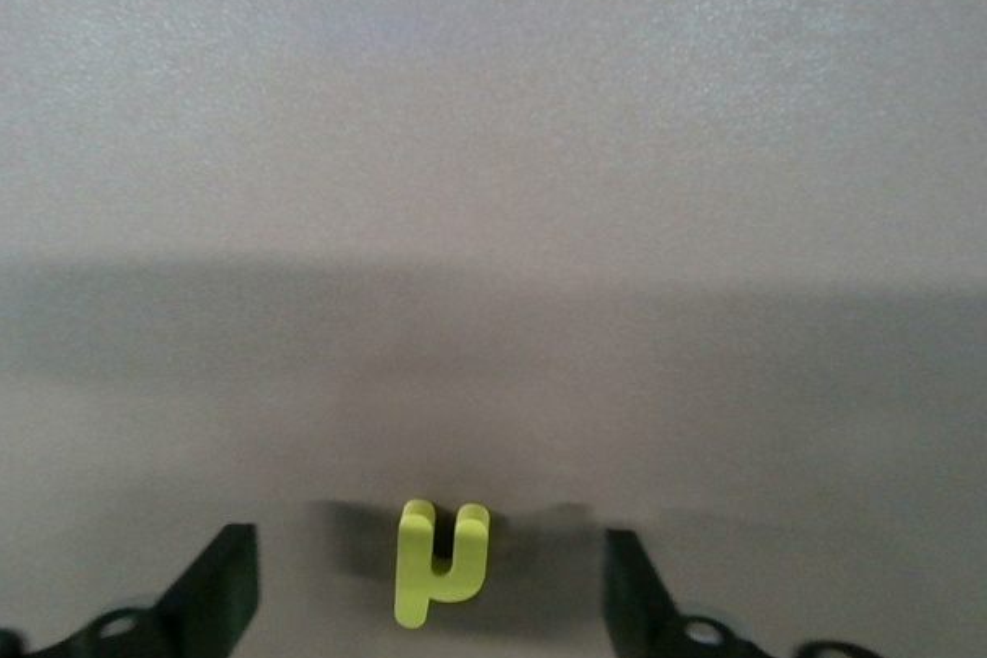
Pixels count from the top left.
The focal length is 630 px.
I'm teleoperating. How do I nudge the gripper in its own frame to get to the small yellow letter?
0.1 centimetres to the left / 0.2 centimetres down / 0.3 centimetres back

